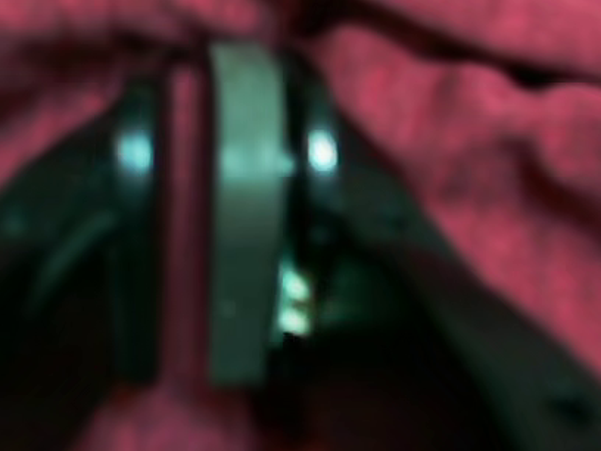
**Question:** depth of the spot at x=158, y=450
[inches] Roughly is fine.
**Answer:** 4 inches.

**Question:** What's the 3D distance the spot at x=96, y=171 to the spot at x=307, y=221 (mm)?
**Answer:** 26 millimeters.

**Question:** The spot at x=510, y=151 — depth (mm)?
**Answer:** 112 millimeters.

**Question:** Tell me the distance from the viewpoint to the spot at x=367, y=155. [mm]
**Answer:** 98 millimeters.

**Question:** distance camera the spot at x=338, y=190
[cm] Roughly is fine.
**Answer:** 9 centimeters.

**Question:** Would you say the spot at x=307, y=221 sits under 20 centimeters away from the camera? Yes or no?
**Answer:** Yes.

